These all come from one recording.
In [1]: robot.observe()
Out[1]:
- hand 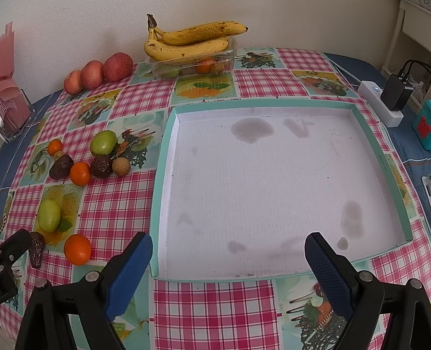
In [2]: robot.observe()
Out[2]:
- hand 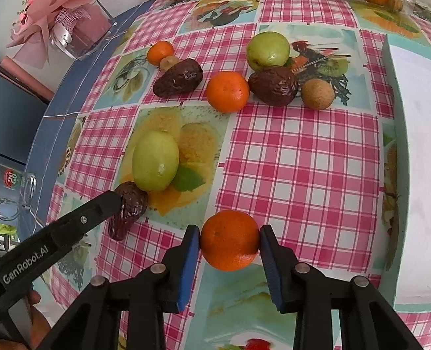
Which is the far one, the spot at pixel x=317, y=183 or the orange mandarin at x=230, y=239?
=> spot at pixel x=317, y=183
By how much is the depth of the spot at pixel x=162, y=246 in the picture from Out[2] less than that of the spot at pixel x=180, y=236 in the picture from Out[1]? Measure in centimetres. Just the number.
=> 5.1
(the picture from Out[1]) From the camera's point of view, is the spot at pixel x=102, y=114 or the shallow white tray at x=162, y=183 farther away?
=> spot at pixel x=102, y=114
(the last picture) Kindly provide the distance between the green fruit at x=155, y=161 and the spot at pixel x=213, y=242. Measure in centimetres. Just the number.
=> 7.5
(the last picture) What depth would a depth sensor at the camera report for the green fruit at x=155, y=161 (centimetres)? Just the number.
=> 14.9
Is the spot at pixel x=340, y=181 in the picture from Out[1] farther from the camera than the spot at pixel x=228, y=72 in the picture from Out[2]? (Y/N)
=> Y
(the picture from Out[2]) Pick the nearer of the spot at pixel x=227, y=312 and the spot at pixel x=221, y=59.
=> spot at pixel x=227, y=312
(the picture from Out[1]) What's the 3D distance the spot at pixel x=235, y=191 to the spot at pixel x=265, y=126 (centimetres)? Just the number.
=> 11.3
